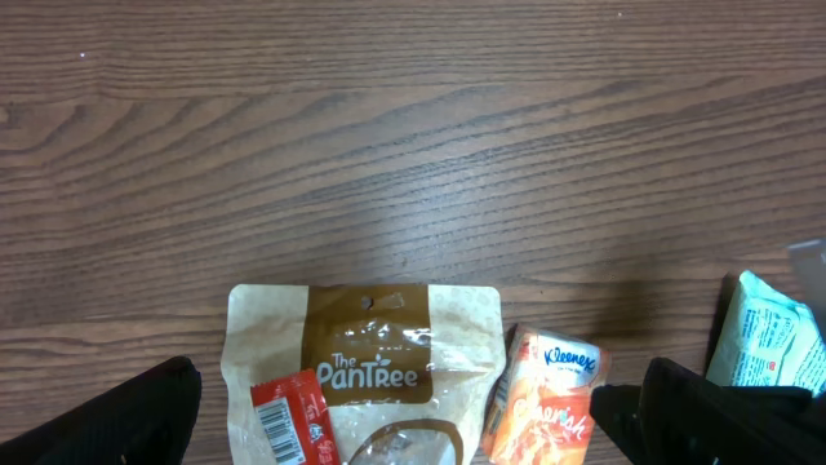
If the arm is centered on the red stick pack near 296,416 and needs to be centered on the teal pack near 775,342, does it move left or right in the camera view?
right
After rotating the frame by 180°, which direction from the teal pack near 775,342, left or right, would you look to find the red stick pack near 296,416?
right
